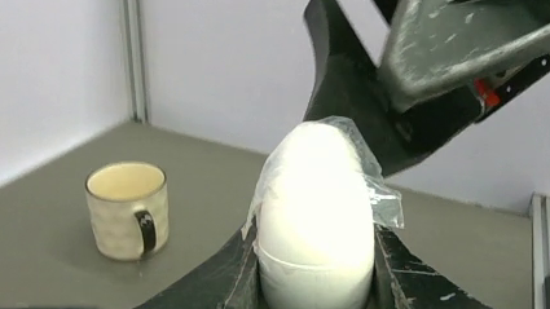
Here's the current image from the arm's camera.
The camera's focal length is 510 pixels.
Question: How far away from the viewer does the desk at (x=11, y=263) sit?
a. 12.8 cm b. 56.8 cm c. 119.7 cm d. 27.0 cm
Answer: b.

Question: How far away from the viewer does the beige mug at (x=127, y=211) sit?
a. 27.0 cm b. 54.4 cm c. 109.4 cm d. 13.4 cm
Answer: b.

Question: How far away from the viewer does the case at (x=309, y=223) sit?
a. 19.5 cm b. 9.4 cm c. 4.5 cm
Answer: b.

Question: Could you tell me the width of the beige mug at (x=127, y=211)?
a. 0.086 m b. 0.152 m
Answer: a.

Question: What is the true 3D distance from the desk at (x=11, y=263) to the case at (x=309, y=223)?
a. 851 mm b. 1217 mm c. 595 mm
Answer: c.

